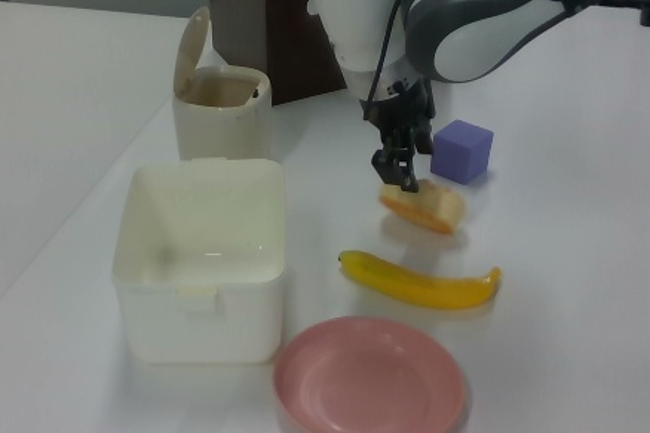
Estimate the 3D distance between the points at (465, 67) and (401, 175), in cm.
24.5
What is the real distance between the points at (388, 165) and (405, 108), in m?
0.071
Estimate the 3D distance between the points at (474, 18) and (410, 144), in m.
0.268
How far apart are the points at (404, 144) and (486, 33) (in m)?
0.261
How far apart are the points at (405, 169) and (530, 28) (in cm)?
28.9
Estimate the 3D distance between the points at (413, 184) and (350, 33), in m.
0.267
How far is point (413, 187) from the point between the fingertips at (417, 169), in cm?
3.6
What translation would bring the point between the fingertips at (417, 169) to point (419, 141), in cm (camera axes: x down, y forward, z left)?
-3.6, -0.3, -0.1
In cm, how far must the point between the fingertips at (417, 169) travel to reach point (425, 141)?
3.7
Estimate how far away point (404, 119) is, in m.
1.042
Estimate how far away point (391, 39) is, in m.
0.954
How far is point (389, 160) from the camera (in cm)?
105.7
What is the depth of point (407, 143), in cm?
108.3
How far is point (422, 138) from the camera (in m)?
1.152
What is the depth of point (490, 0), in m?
0.829
